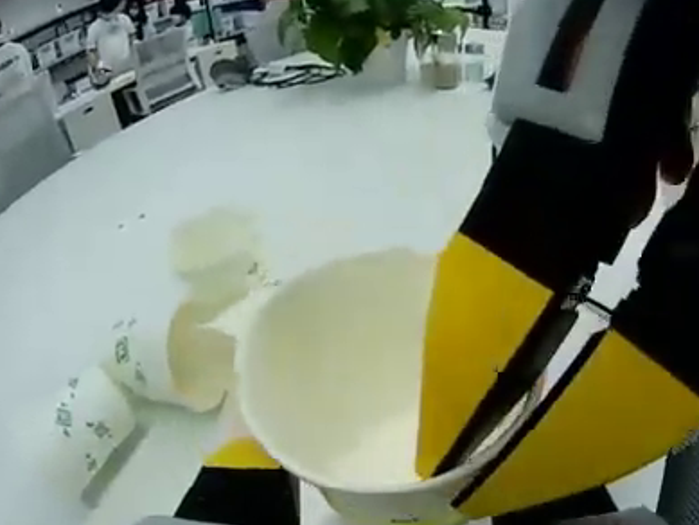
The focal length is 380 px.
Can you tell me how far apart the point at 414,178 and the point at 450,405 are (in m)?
0.398

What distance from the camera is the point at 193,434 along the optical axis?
0.224 meters

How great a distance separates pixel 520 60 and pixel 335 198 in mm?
369

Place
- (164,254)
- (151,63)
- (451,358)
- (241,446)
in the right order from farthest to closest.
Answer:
1. (151,63)
2. (164,254)
3. (241,446)
4. (451,358)

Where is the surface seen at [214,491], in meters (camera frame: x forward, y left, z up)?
(0.070, 0.032, -0.051)

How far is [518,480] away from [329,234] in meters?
0.330

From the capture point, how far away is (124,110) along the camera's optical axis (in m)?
2.395

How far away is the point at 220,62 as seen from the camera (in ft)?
3.069

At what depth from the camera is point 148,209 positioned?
478mm

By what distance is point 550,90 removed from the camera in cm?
5.3

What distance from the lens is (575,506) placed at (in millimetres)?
59

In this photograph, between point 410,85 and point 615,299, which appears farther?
point 410,85

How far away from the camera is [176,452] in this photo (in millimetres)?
214

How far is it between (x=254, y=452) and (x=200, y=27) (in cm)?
449.7

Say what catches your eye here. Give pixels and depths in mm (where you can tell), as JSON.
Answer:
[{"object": "white paper cup", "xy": [338, 374]}, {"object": "potted plant", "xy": [367, 4], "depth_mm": 588}, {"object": "white table", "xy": [347, 169], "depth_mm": 475}]

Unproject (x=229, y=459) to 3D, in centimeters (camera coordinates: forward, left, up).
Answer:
(8.4, 3.2, -5.0)

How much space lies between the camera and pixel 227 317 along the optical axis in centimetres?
20.9

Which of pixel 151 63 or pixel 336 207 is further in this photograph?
pixel 151 63
